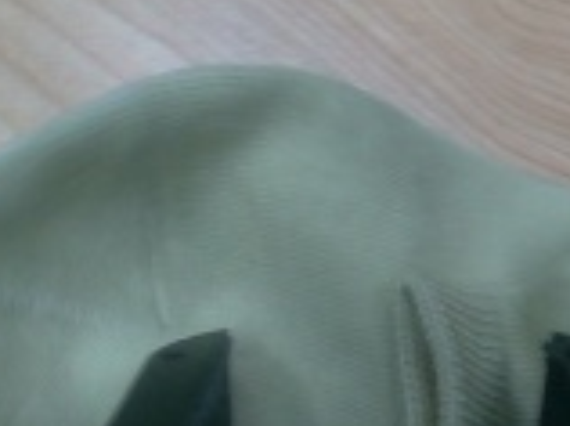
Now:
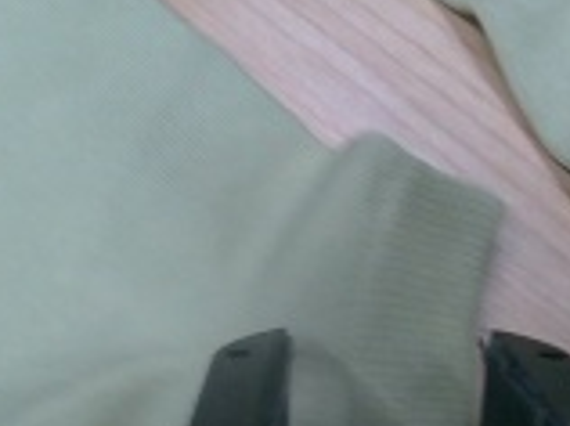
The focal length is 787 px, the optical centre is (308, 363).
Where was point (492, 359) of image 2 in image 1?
on the gripper
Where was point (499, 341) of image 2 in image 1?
on the gripper
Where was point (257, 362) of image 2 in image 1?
on the gripper
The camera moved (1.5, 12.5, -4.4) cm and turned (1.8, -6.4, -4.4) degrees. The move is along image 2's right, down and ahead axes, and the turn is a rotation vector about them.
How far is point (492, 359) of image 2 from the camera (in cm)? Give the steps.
Same point in image 1: it moves with the camera, so can't triangulate
Estimated depth ≈ 9.3 cm
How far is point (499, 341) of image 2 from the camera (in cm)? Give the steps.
Same point in image 1: it moves with the camera, so can't triangulate
Estimated depth ≈ 9.6 cm
